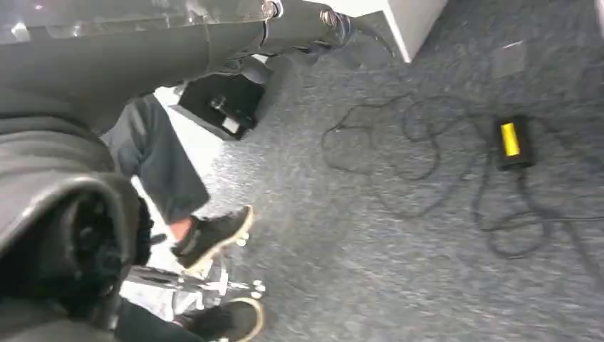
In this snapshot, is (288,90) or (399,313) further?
(288,90)

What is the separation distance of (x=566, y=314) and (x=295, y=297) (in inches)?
22.25

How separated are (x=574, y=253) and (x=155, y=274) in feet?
3.120

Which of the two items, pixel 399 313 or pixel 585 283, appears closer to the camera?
pixel 585 283

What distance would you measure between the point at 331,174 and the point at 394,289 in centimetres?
38.5

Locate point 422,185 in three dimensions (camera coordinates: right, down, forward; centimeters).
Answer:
(27.2, 3.3, 72.2)

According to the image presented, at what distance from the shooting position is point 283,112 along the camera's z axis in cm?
124.1

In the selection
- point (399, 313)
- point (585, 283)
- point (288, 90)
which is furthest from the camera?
point (288, 90)

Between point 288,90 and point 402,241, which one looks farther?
point 288,90

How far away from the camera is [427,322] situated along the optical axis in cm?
58.5

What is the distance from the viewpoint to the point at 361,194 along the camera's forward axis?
823 mm

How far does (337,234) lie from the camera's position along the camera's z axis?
81.7 centimetres

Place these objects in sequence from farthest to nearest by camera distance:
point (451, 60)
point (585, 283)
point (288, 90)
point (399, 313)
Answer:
point (288, 90), point (451, 60), point (399, 313), point (585, 283)

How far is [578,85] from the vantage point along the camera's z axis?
1.965 feet

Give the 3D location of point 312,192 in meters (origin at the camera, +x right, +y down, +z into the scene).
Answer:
(0.016, 0.063, 0.949)

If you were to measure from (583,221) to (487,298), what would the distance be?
202mm

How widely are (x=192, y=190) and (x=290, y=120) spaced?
0.479 meters

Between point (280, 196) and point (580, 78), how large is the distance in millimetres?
814

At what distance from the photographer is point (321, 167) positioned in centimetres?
96.9

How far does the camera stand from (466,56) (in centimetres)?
79.8

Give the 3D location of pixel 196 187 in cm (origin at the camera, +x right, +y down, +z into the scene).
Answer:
(-32.6, 4.5, 89.8)

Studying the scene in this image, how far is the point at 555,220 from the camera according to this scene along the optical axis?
52.7 cm

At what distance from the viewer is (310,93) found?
1.176m
